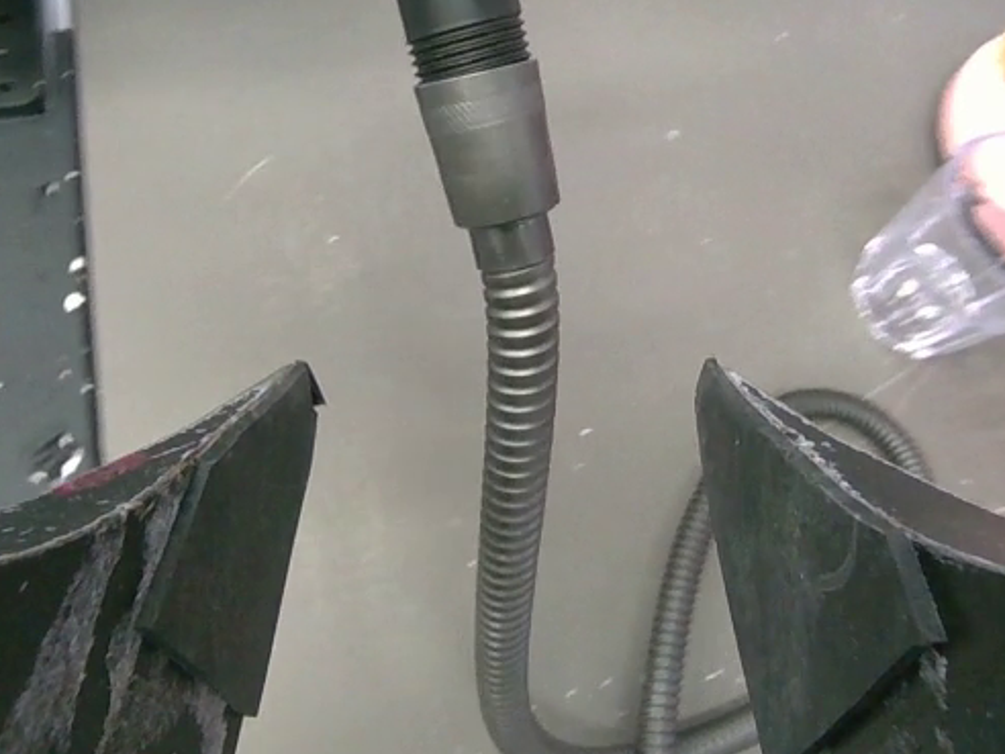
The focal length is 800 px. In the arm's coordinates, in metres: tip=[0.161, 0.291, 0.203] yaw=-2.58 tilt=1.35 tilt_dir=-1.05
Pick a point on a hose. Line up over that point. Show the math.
Hose: at (521, 299)
Spot straight below the gripper: (508, 385)
Gap right in the image ≈ -0.001 m
Gap up in the image ≈ 0.012 m
Image right, in the arm's axes = (cos(yaw), sin(yaw)) = (cos(-2.58), sin(-2.58)) = (-0.846, -0.533)
Image up, in the arm's axes = (-sin(yaw), cos(yaw)) = (0.533, -0.846)
Move = gap right × image right + gap up × image up = -0.001 × (-0.846, -0.533) + 0.012 × (0.533, -0.846) = (0.007, -0.010) m
Goal = tip + move = (0.161, 0.291) + (0.007, -0.010) = (0.168, 0.281) m
Length of the move = √(0.007² + (-0.010)²) = 0.012 m
Lined up to begin with (within 0.02 m)? 0.012 < 0.02, so yes
